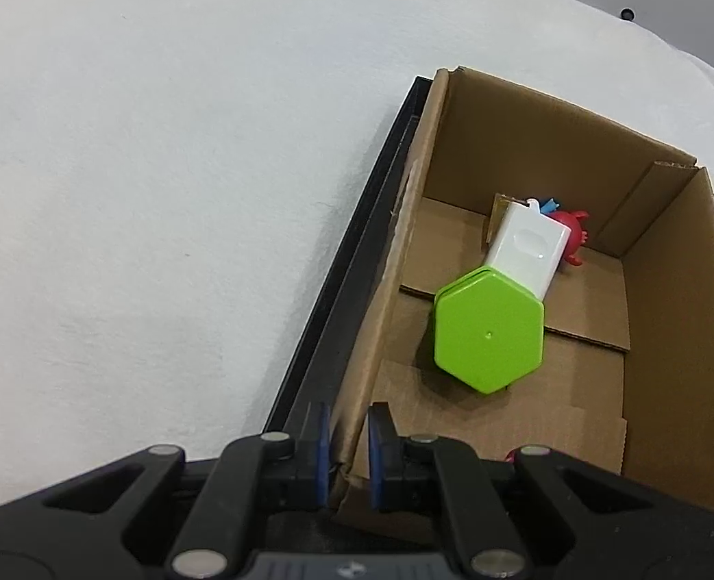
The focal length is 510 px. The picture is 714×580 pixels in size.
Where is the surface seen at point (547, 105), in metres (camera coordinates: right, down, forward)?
(0.092, -0.089, 0.226)

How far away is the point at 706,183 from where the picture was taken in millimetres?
207

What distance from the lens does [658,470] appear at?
193 millimetres

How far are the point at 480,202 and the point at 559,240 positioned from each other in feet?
0.19

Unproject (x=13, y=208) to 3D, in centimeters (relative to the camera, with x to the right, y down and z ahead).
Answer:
(-22.0, -5.3, 27.3)

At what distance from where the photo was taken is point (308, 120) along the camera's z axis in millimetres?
330

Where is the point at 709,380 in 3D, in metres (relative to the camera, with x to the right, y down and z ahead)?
(0.150, 0.038, 0.178)

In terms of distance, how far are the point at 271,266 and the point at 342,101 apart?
143 mm

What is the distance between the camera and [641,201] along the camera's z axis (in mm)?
248

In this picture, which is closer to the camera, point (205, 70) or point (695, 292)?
point (695, 292)

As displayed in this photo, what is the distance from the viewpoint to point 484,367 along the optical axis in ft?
0.66

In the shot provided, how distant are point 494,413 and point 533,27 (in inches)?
15.38

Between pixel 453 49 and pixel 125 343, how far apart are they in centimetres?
33.9

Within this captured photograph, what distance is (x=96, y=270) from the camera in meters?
0.26

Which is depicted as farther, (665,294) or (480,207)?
(480,207)

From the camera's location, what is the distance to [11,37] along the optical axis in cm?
36.3

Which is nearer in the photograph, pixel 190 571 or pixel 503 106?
pixel 190 571

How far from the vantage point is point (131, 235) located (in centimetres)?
27.2

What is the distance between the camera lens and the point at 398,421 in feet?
0.71

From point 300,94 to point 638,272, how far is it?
25.1cm

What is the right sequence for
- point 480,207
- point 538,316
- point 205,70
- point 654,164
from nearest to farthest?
point 538,316
point 654,164
point 480,207
point 205,70

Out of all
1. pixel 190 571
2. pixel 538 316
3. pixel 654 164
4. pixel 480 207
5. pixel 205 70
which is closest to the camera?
pixel 190 571

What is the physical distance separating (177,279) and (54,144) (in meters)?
0.15
